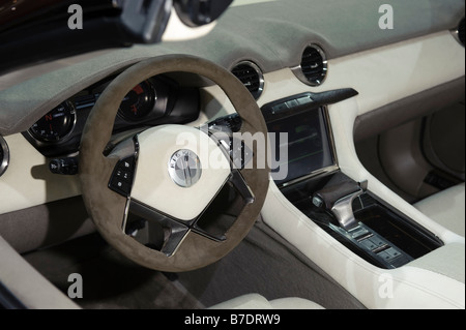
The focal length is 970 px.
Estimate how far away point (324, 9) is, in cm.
222.1
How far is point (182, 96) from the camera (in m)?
1.934
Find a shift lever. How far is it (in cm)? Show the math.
Position in the image: (340, 200)
Edges: (333, 180), (349, 230)
Size in the image = sqrt((349 - 333)^2 + (230 - 180)^2) = 52 px
Real size ≈ 11.0 cm
Distance from the camera = focal length * real size / size in the image = 970 * 11.0 / 52 = 205.2 cm
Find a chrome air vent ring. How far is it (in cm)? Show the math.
Position in the image: (312, 65)
Edges: (310, 84), (315, 45)
Size in the image = sqrt((315 - 310)^2 + (84 - 45)^2) = 39 px
Real size ≈ 8.8 cm
Distance from the camera = focal length * real size / size in the image = 970 * 8.8 / 39 = 218.9 cm
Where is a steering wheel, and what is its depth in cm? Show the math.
Position in the image: (172, 175)
Edges: (151, 59), (186, 270)
Size in the image = sqrt((186 - 151)^2 + (270 - 59)^2) = 214 px
Real size ≈ 37.9 cm
Distance from the camera = focal length * real size / size in the image = 970 * 37.9 / 214 = 171.8 cm
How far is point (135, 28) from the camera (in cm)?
124.7
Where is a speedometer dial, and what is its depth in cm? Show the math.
Position in the image: (55, 124)
Edges: (35, 138), (75, 110)
Size in the image = sqrt((75 - 35)^2 + (138 - 110)^2) = 49 px
Real size ≈ 8.9 cm
Distance from the camera = focal length * real size / size in the image = 970 * 8.9 / 49 = 176.2 cm
